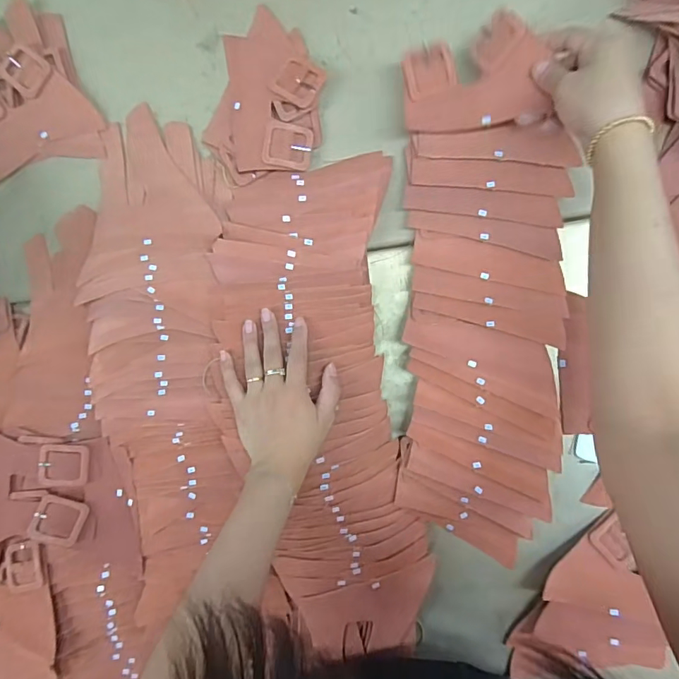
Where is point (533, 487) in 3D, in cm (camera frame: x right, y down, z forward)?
(20.0, 15.3, 48.8)

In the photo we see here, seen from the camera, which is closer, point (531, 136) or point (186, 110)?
point (531, 136)

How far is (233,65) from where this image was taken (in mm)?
522

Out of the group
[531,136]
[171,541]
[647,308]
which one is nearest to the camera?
[647,308]

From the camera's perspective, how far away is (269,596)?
52.5cm

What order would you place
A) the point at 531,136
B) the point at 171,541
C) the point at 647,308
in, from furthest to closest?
the point at 171,541 → the point at 531,136 → the point at 647,308

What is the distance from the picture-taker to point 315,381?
1.578 ft

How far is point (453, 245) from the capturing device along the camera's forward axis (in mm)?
491

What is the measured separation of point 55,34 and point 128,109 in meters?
0.121

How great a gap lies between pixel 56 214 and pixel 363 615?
585 mm

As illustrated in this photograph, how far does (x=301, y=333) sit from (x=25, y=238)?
0.376m

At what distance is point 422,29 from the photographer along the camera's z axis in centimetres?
50.3

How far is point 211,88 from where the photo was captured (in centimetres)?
52.8

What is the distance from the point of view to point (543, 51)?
42.1 centimetres

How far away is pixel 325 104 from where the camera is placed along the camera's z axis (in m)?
0.521

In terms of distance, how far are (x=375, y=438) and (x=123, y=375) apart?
0.924ft

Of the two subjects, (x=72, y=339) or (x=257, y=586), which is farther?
(x=72, y=339)

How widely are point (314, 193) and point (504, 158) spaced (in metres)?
0.194

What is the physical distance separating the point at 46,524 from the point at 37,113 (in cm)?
46.8

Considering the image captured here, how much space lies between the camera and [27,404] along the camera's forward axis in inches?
20.83

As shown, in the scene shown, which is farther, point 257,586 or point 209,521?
point 209,521

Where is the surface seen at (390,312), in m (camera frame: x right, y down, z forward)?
(0.057, -0.030, 0.528)

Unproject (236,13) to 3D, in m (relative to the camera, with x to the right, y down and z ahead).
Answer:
(-0.114, -0.360, 0.519)
